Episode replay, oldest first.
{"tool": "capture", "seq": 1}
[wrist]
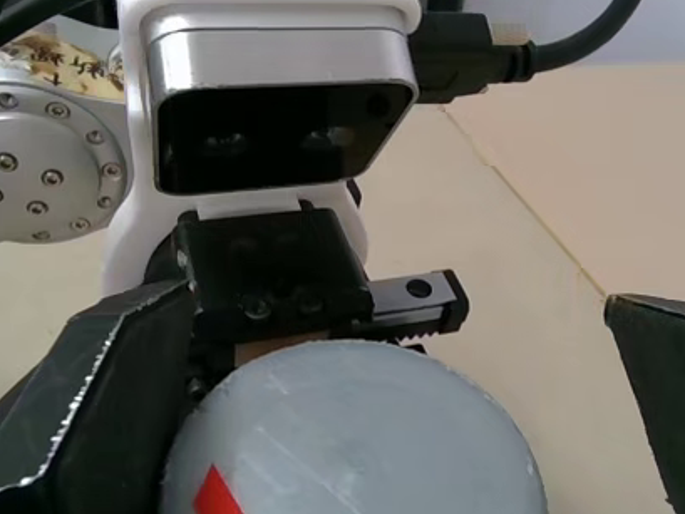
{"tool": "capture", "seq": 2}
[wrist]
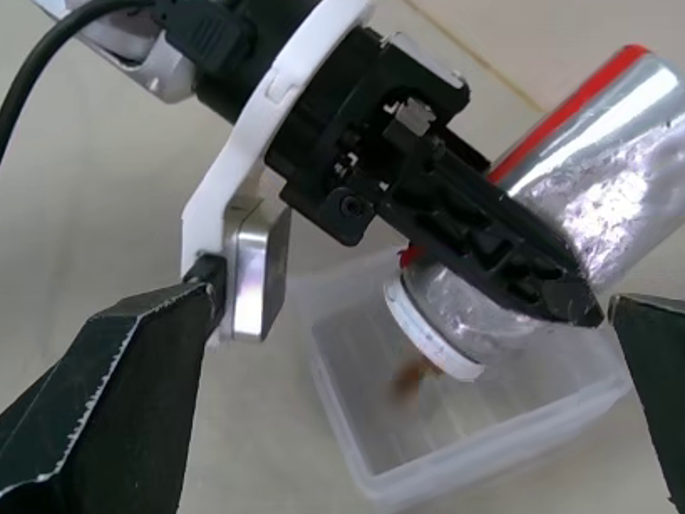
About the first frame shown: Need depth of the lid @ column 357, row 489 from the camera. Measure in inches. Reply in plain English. 3.0 inches or so.
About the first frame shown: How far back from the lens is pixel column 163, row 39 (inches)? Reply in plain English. Estimated at 3.9 inches.
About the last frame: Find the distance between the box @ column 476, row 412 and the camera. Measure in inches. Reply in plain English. It's about 10.3 inches away.
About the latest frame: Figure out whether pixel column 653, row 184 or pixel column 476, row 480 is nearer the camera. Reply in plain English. Pixel column 653, row 184 is the nearer one.
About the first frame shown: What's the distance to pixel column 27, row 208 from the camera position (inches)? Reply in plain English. Somewhere near 7.9 inches.
